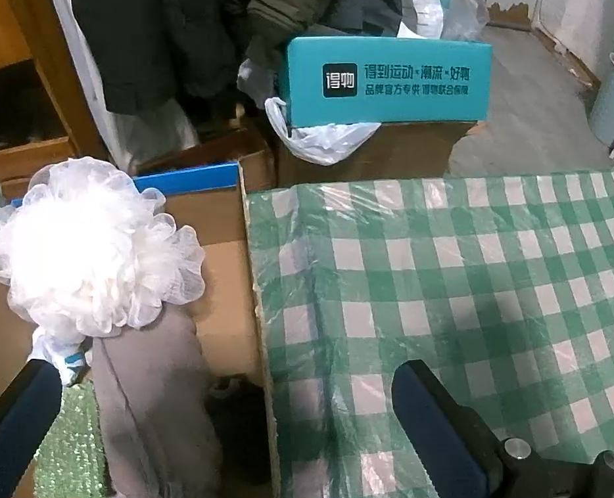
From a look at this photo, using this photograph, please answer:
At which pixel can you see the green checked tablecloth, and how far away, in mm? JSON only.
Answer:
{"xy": [490, 303], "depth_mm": 395}

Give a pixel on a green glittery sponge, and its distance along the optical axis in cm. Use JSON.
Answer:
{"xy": [70, 454], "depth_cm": 23.2}

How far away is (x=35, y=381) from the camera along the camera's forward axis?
0.259 feet

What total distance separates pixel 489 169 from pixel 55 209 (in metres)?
1.045

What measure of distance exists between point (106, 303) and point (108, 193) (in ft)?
0.263

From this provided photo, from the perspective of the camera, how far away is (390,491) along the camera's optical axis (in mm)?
280

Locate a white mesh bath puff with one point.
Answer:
(89,257)

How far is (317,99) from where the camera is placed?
55.7 cm

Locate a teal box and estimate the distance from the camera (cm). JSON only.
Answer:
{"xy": [385, 83], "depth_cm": 55.7}

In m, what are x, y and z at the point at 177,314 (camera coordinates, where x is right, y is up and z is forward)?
(-0.106, -0.054, 0.316)

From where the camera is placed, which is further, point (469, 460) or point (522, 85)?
point (522, 85)

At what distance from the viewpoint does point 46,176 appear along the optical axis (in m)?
0.274

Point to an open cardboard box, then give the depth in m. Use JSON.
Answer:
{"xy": [225, 269], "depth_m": 0.394}

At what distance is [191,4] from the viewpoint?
1.610 ft

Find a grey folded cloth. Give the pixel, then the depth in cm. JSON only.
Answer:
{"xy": [155, 408], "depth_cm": 26.6}

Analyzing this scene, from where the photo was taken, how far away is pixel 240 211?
37.2cm

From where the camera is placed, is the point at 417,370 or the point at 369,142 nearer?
the point at 417,370

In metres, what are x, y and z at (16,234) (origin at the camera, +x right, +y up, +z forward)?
(-0.208, 0.010, 0.237)

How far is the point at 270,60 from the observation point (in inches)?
20.62

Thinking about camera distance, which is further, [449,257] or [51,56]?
[51,56]

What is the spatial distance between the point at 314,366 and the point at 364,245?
13.7 cm

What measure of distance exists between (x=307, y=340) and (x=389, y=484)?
146mm

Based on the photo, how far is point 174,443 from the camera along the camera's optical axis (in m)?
0.255
